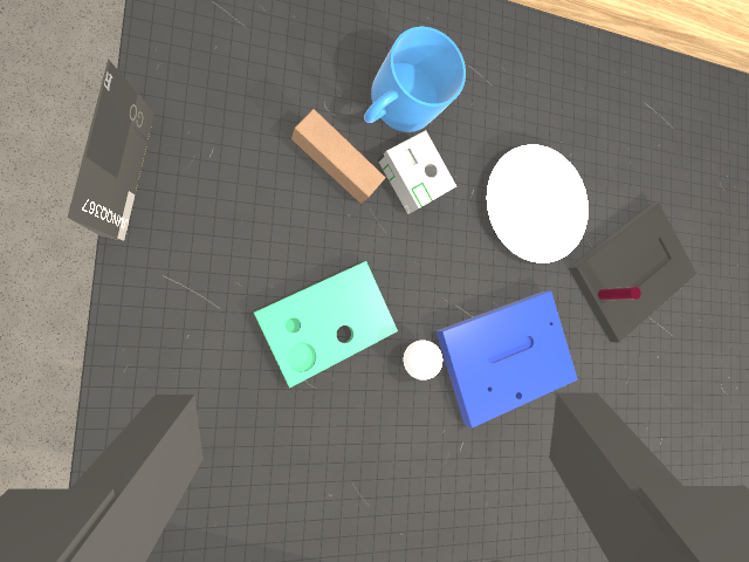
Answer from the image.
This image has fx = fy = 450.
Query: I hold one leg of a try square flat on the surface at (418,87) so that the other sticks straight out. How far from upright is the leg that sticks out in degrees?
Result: 0°
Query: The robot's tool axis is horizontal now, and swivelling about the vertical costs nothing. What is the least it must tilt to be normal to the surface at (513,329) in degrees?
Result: 90°
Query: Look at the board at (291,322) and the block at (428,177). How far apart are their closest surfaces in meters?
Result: 0.08 m
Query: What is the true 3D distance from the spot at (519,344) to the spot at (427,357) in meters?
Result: 0.14 m
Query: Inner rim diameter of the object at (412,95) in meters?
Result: 0.08 m
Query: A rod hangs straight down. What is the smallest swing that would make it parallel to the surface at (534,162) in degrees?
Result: 69°
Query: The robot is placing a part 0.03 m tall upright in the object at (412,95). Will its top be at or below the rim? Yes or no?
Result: Yes
